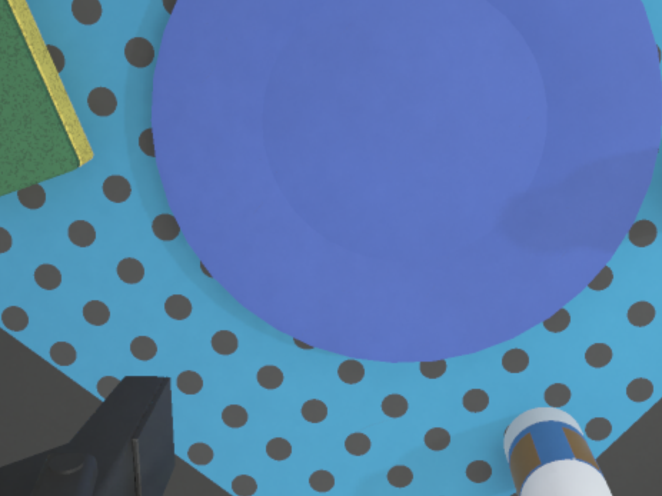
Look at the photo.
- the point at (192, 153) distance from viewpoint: 41.3 centimetres
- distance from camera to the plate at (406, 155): 41.8 centimetres
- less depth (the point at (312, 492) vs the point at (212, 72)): the point at (212, 72)
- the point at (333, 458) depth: 47.5 centimetres
